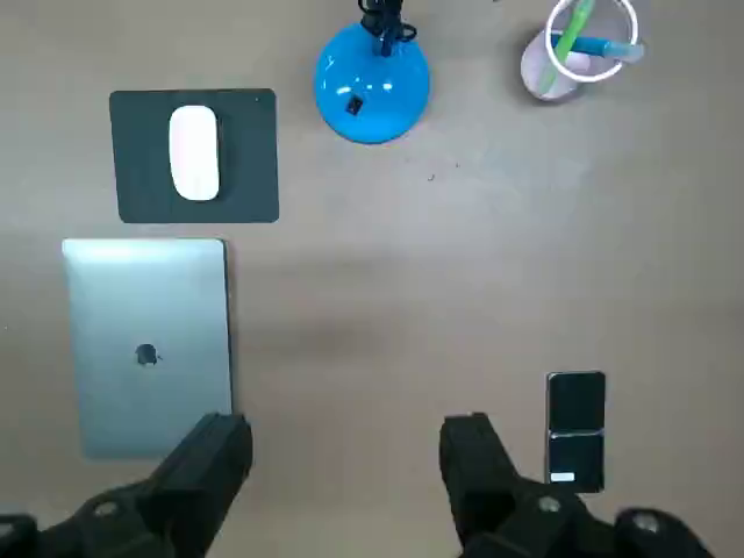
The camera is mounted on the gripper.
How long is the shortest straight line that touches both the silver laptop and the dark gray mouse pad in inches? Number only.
1
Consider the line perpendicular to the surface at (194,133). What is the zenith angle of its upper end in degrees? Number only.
3
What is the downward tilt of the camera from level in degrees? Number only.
82
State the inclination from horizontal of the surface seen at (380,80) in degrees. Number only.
6
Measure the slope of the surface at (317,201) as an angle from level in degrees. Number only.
0
